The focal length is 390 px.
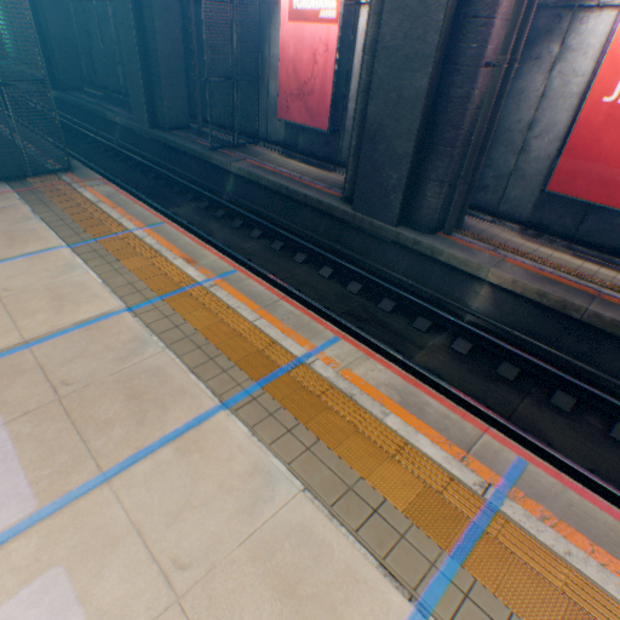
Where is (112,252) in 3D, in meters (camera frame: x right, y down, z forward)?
(-4.31, -1.24, 8.21)

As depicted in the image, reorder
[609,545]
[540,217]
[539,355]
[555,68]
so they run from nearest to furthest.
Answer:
[609,545]
[539,355]
[555,68]
[540,217]

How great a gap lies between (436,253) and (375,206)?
213 centimetres

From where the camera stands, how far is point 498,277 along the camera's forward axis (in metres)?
9.09

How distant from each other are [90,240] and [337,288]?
19.7 feet

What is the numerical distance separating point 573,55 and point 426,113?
3.31 m

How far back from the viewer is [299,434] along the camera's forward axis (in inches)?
191

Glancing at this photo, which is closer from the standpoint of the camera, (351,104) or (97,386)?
(97,386)

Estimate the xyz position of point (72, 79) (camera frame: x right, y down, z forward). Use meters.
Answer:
(-15.94, -15.39, 25.34)

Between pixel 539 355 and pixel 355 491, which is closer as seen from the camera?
pixel 355 491

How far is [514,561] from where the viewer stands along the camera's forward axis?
389cm

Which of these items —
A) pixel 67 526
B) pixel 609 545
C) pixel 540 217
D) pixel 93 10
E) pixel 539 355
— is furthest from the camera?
pixel 93 10

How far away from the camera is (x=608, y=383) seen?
26.2ft

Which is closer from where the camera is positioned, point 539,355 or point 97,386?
point 97,386

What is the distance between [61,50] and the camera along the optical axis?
2428 cm

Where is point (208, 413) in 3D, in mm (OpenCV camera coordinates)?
(-1323, 1348, 4944)

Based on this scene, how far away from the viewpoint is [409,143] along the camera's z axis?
31.0 feet

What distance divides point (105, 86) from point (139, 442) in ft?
96.3

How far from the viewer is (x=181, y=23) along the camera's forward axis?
53.8 feet

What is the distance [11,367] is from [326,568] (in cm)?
495

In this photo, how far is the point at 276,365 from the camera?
5836mm

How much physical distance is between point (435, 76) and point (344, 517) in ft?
29.5

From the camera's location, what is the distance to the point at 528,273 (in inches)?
358
